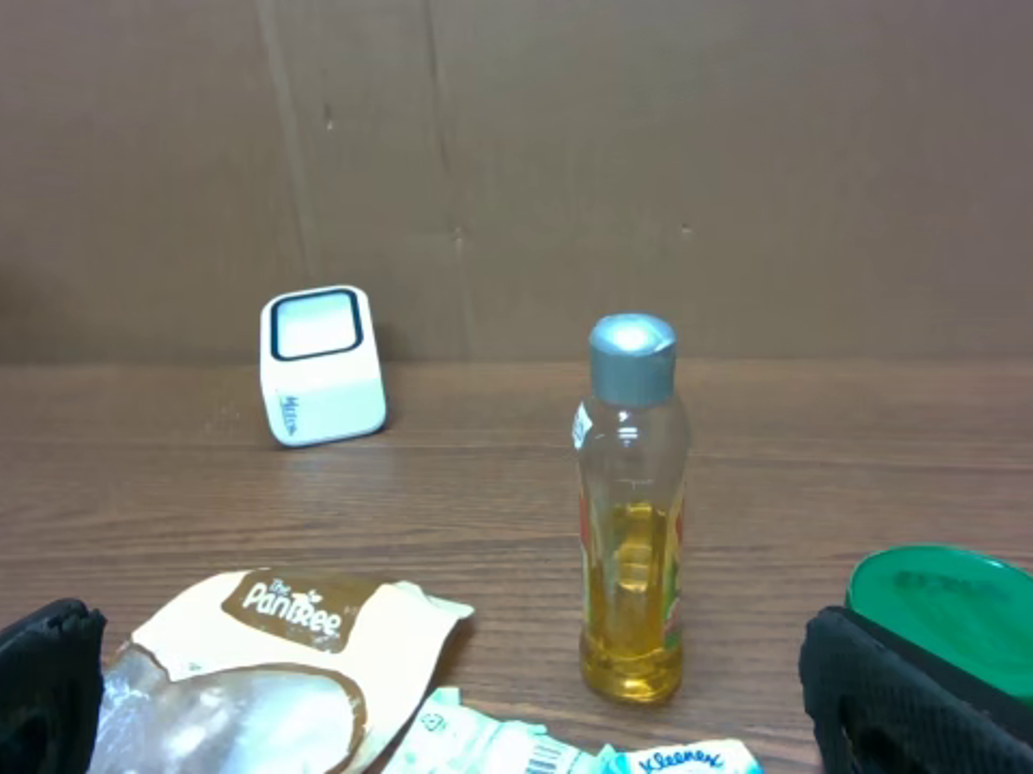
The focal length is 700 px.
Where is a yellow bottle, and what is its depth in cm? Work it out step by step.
Position in the image: (631, 431)
Edge pixels: (582, 508), (681, 508)
Span in the image = 681 − 582 = 99 px
Physical span ≈ 3.7 cm
Depth = focal length × physical span / span in the image = 700 × 3.7 / 99 = 26.2 cm
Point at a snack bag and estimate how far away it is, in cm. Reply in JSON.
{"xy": [267, 678], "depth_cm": 30.5}
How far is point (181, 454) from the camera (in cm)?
54.9
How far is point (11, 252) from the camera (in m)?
0.745
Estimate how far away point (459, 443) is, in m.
0.519
